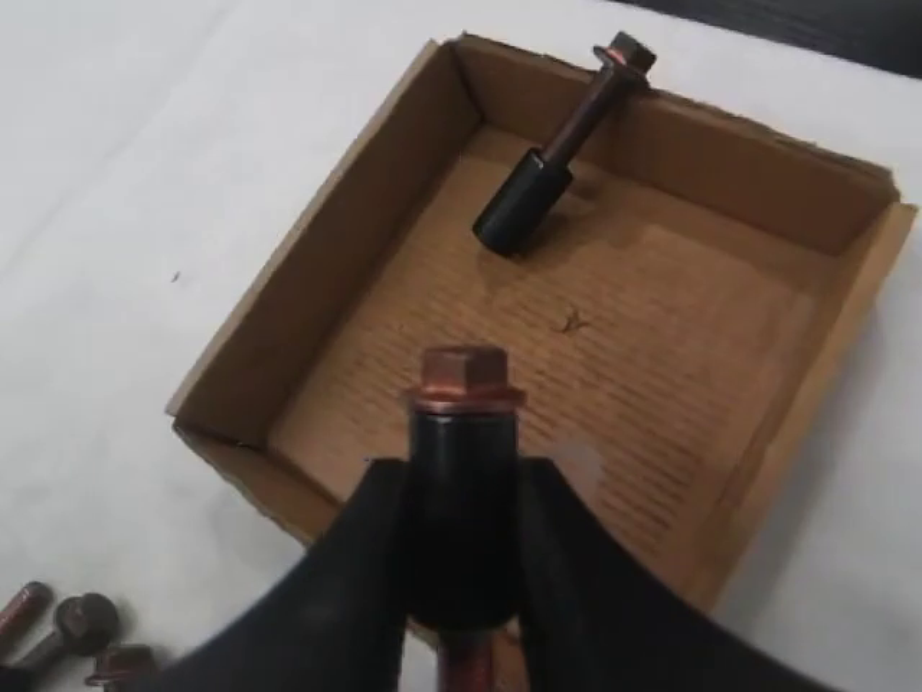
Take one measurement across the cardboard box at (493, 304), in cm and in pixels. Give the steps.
Real span ≈ 15.7 cm
Edge pixels: (307, 209), (791, 456)
Span in pixels = √((791 − 307)² + (456 − 209)²) = 543 px
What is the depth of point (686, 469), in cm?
20.7
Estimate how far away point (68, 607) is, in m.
0.228
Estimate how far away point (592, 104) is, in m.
0.212
